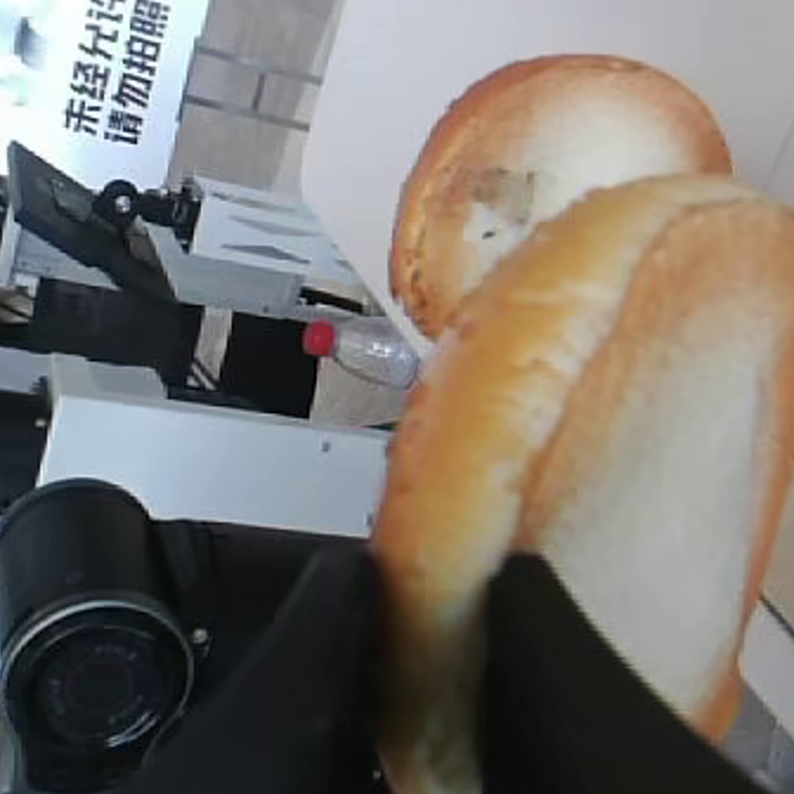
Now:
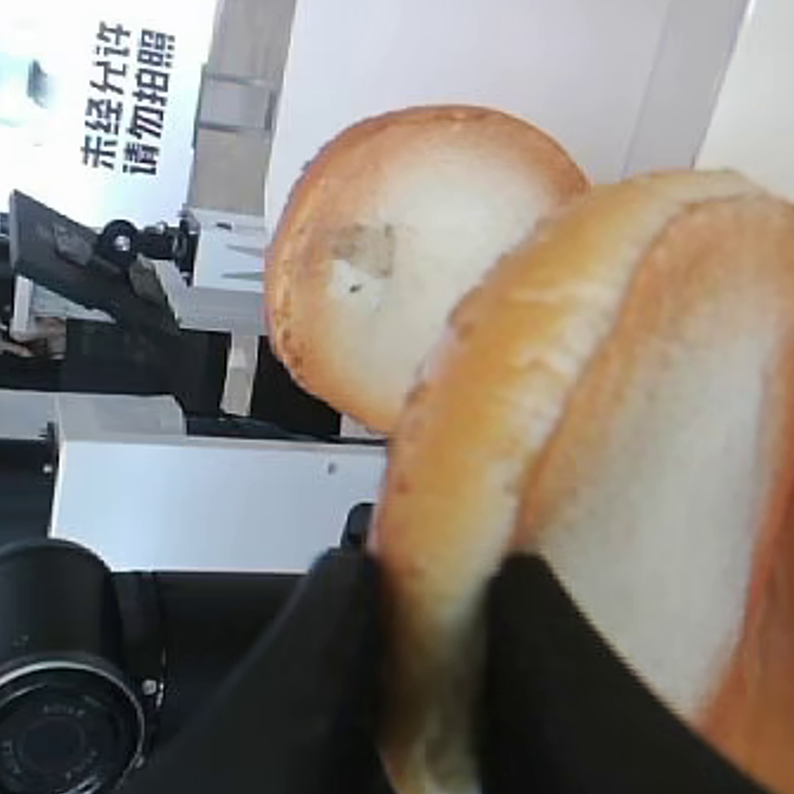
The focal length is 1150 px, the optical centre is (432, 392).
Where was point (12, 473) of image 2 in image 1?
[0, 426]
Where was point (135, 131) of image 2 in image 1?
[121, 98]
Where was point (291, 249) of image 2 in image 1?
[433, 186]
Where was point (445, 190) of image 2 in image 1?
[591, 142]
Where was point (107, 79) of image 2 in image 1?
[97, 43]
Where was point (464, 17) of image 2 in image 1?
out of view
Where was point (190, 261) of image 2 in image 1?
[190, 228]
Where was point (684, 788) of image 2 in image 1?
on the gripper
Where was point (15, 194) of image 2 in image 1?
[13, 145]
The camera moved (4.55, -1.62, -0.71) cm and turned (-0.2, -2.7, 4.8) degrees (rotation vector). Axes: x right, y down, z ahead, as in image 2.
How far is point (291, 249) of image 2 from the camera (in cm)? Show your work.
In image 1: (433, 186)
Lens distortion: small
Corrected for the turn = (433, 186) rotated by (0.2, 2.7, -4.8) degrees = (470, 180)
Disparity in x = 470 - 291 = 179 px
Pixels from centre = 470 - 432 = 38 px
Depth = (focal length * move right - pixels from centre * move ahead) / disparity = (1150 * 4.55 - 38 * (-0.71)) / 179 = (5232.5 - (-26.98)) / 179 = 5259.48 / 179 = 29.4 cm
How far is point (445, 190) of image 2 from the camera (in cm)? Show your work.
In image 1: (591, 142)
Lens distortion: small
Corrected for the turn = (591, 142) rotated by (0.2, 2.7, -4.8) degrees = (625, 121)
Disparity in x = 625 - 445 = 180 px
Pixels from centre = 625 - 432 = 193 px
Depth = (focal length * move right - pixels from centre * move ahead) / disparity = (1150 * 4.55 - 193 * (-0.71)) / 180 = (5232.5 - (-137.03)) / 180 = 5369.53 / 180 = 29.8 cm
